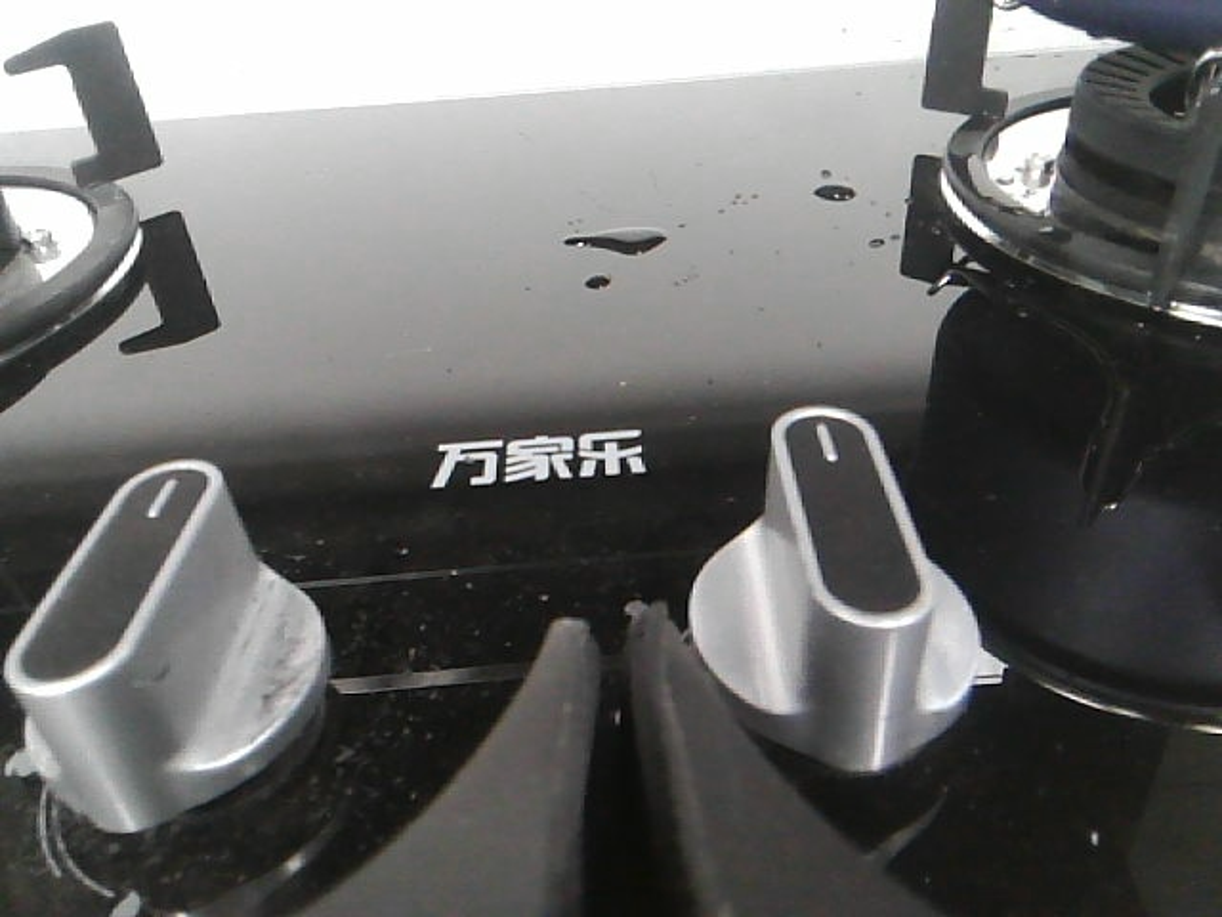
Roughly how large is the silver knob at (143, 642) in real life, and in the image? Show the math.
Actual size ≈ 3.8 cm
Edges: (78, 550), (241, 780)
Size in the image = √((241 - 78)² + (780 - 550)²) = 282 px
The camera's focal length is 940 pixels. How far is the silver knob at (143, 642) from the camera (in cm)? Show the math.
Distance from the camera = focal length · actual size / size in the image = 940 · 3.8 / 282 = 12.7 cm
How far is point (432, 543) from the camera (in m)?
0.191
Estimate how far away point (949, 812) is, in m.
0.138
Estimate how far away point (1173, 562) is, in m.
0.175
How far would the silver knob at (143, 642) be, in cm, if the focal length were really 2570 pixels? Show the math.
Distance from the camera = focal length · actual size / size in the image = 2570 · 3.8 / 282 = 34.6 cm
